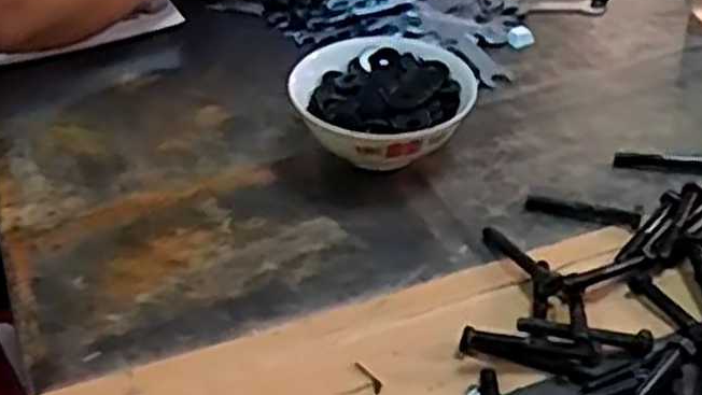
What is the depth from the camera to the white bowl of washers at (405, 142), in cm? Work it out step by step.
Edge pixels: (289, 99), (478, 99)
Actual size across the view ≈ 15.0 cm
Apparent size = 478 − 289 = 189 px
Focal length ≈ 860 px
Distance = focal length × actual size / apparent size = 860 × 15.0 / 189 = 68.3 cm
